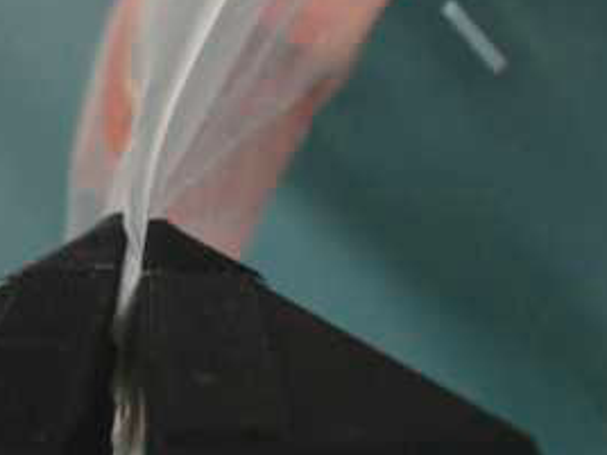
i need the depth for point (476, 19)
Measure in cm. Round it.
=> 30 centimeters
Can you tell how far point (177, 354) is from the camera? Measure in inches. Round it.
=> 4 inches
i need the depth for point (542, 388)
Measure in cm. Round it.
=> 32 centimeters
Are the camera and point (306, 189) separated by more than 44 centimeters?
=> no
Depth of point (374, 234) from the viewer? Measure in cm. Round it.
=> 32 centimeters
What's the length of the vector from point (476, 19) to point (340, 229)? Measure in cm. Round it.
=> 6 centimeters
